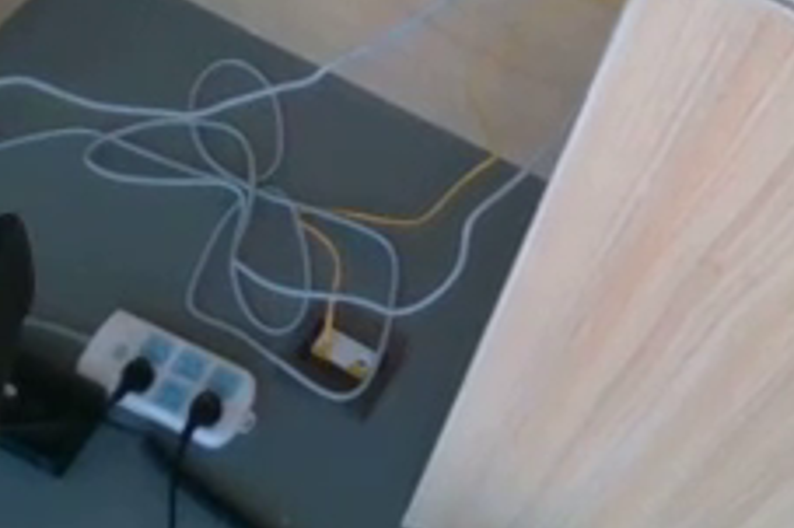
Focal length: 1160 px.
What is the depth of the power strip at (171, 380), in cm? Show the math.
True size: about 7.9 cm
Endpoints: (151, 422), (190, 344)
Size in the image = sqrt((190 - 151)^2 + (422 - 344)^2) = 87 px
Depth = focal length * true size / size in the image = 1160 * 7.9 / 87 = 105.3 cm
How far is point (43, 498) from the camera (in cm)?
101.3
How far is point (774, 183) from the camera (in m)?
0.511
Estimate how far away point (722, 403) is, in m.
0.650
